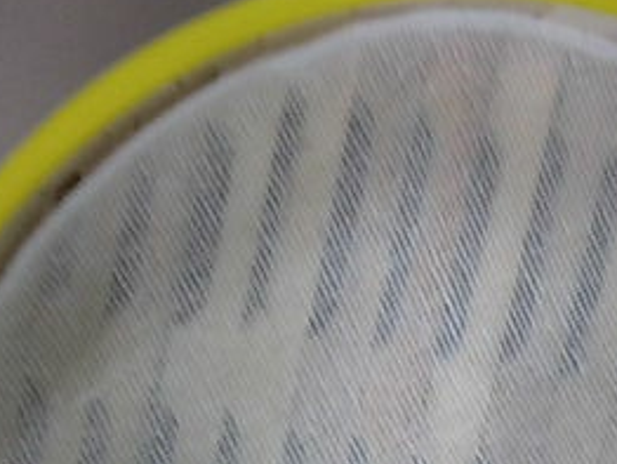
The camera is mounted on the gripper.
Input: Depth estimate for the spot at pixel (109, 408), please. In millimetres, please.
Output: 226 millimetres.
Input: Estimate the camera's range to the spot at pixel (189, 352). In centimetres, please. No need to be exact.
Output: 23 centimetres.
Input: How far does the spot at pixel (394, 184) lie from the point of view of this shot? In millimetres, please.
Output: 227 millimetres.
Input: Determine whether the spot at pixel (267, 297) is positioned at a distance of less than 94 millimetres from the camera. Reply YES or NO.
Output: NO.
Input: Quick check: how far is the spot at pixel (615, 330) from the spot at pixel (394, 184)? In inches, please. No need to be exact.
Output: 2 inches.
